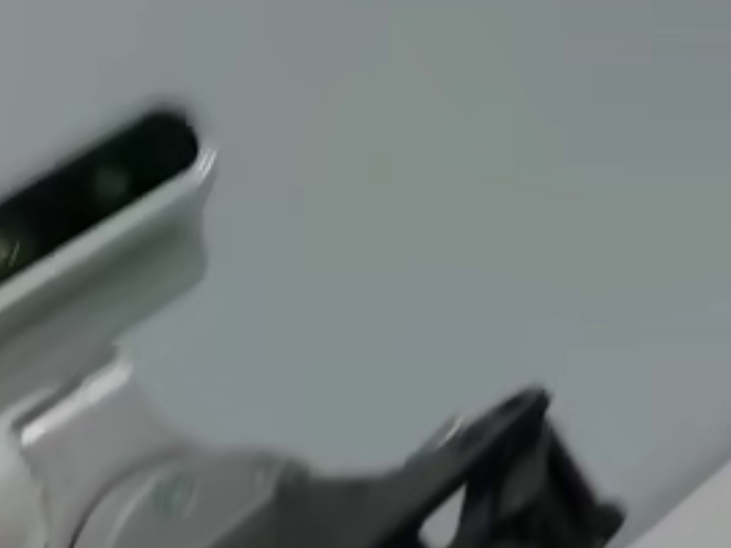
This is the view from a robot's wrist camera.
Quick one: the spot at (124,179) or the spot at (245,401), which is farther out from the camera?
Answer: spot at (245,401)
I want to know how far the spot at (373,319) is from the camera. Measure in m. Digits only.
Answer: 0.858
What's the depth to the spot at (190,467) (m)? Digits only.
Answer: 0.368
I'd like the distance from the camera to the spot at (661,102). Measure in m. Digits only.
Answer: 0.875
